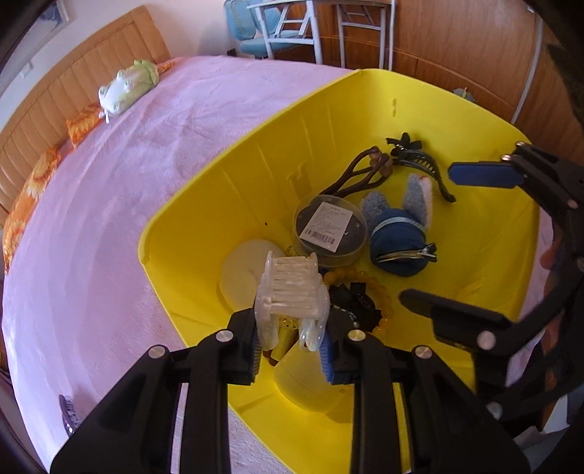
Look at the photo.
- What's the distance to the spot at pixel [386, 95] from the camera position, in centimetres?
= 23.5
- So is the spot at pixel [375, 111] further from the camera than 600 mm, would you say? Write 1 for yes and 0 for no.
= 0
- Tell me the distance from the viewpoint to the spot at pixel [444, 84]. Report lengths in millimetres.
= 937
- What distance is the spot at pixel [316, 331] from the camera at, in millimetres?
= 86
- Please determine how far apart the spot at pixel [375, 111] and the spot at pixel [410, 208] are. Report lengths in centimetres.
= 17.1
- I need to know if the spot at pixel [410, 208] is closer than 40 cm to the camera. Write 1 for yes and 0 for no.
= 1
